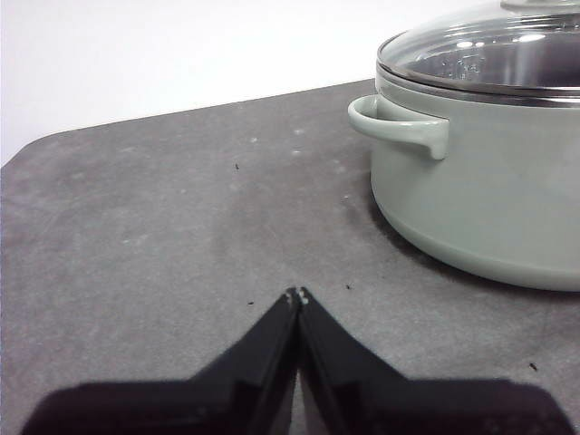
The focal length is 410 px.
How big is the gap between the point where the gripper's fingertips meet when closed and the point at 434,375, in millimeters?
149

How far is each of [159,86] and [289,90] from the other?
0.756ft

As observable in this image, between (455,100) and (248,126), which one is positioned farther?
(248,126)

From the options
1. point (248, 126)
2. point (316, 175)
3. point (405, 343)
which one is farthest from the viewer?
point (248, 126)

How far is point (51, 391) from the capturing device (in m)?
0.263

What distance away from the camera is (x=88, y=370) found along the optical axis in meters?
0.274

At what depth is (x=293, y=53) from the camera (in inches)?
28.88

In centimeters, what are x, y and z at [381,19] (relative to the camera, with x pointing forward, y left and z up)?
(73.7, -15.1, 35.4)

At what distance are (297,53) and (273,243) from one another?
1.596 feet

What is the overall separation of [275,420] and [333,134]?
1.621 feet

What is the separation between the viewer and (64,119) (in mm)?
701

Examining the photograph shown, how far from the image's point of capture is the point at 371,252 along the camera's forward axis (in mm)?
341

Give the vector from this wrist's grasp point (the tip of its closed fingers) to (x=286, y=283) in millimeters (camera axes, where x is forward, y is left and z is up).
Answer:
(189, 8, -24)

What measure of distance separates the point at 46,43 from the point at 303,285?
605 mm

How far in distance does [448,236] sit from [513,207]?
49mm

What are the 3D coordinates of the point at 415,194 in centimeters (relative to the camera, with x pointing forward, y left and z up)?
(28.4, -8.2, 1.6)

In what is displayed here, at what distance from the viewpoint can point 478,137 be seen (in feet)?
0.749

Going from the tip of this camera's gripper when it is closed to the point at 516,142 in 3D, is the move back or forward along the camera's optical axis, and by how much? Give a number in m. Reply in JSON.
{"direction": "forward", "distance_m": 0.085}

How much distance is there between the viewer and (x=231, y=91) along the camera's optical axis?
74.4 centimetres

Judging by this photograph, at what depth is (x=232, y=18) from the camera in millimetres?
684

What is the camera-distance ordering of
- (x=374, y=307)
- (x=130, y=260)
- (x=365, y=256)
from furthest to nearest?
(x=130, y=260) → (x=365, y=256) → (x=374, y=307)

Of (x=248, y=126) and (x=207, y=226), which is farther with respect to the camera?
(x=248, y=126)

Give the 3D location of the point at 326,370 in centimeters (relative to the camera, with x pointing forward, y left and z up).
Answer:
(8.2, -0.6, -3.0)

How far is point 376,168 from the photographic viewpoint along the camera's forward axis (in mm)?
331

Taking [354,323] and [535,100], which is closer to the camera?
[535,100]

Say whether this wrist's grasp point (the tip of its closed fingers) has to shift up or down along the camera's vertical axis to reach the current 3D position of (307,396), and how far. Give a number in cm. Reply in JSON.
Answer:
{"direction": "down", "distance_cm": 1.8}

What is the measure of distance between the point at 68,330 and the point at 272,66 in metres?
0.573
